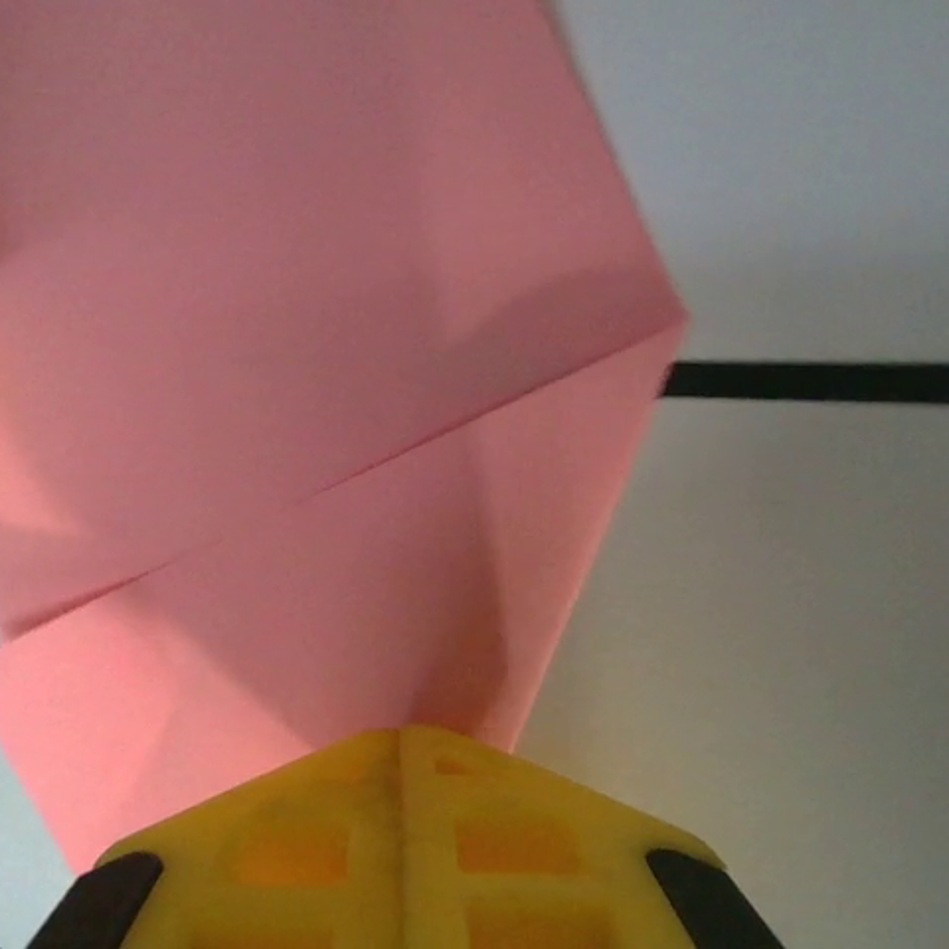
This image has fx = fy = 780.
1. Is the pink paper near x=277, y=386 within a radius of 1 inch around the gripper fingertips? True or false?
False
